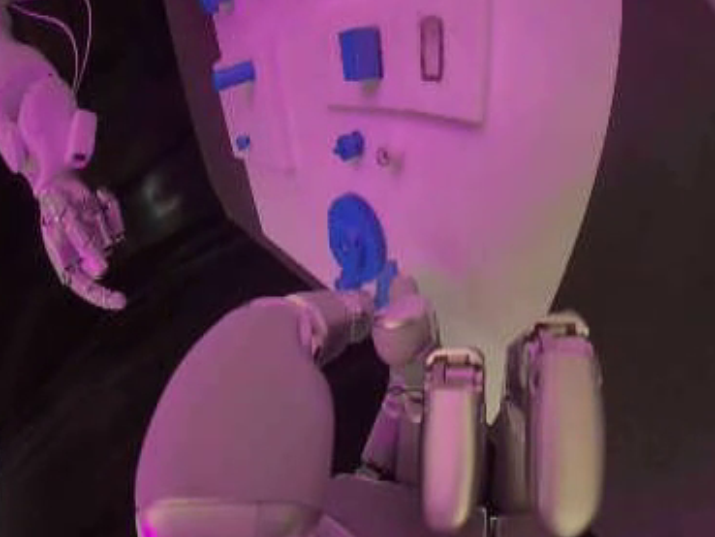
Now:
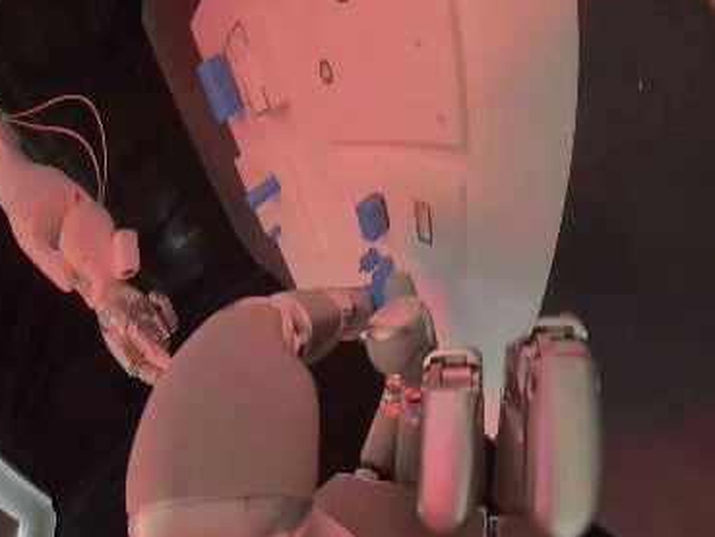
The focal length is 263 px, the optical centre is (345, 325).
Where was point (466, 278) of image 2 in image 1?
[487, 131]
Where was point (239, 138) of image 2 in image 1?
[223, 39]
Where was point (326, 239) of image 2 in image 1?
[300, 137]
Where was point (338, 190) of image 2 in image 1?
[321, 52]
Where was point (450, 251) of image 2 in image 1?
[467, 88]
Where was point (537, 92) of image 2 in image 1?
out of view
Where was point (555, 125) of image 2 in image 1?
out of view
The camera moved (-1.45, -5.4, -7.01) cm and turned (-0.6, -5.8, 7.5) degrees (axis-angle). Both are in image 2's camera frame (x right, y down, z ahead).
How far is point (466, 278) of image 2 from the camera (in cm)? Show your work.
Same point in image 1: (487, 131)
Lens distortion: too large to triangulate
Depth by eye ~ 15.7 cm
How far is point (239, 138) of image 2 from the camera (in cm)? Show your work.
Same point in image 1: (223, 39)
Lens distortion: too large to triangulate
Depth by eye ~ 30.3 cm
